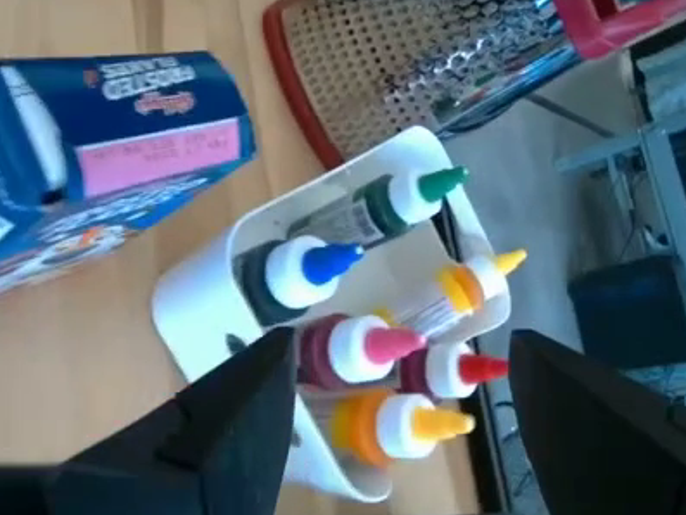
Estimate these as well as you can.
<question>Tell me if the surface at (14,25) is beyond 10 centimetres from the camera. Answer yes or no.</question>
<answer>Yes</answer>
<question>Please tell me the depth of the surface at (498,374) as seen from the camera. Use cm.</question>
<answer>26.9 centimetres</answer>
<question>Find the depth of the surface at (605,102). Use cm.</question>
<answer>396.7 centimetres</answer>
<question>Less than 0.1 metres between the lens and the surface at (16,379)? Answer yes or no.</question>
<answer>No</answer>
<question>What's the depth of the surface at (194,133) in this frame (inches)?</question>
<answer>6.4 inches</answer>
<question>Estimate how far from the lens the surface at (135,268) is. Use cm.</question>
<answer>27.7 centimetres</answer>
